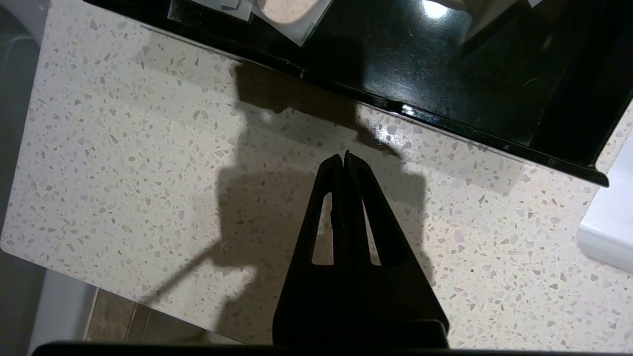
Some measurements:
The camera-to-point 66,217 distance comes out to 19.7 centimeters.
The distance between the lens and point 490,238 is 18.0 centimeters.
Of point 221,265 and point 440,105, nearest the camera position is point 440,105.
